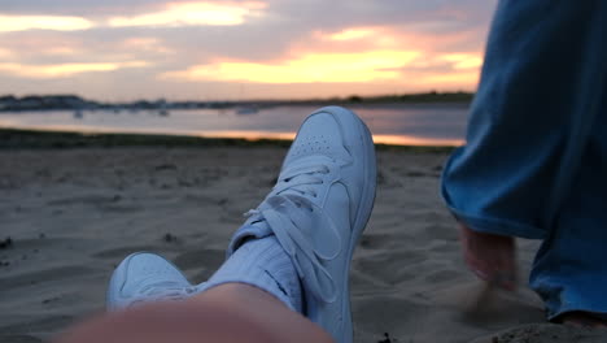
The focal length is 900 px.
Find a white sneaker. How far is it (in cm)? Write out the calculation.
Pixel: (145, 282)
Edges: (108, 287), (186, 278)
Size in the image = √((186 − 108)² + (287 − 278)²) = 79 px
Physical size ≈ 9.5 cm
Depth = focal length × physical size / size in the image = 900 × 9.5 / 79 = 108.2 cm
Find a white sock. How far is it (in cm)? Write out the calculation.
Pixel: (262, 270)
Edges: (226, 260), (300, 285)
Size in the image = √((300 − 226)² + (285 − 260)²) = 78 px
Physical size ≈ 8.5 cm
Depth = focal length × physical size / size in the image = 900 × 8.5 / 78 = 98.1 cm
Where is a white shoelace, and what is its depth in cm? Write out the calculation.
Pixel: (304, 225)
Edges: (289, 168), (322, 300)
Size in the image = √((322 − 289)² + (300 − 168)²) = 136 px
Physical size ≈ 16.3 cm
Depth = focal length × physical size / size in the image = 900 × 16.3 / 136 = 107.9 cm
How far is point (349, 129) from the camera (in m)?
1.429
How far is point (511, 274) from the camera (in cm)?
115.9
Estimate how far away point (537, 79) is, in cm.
108.2
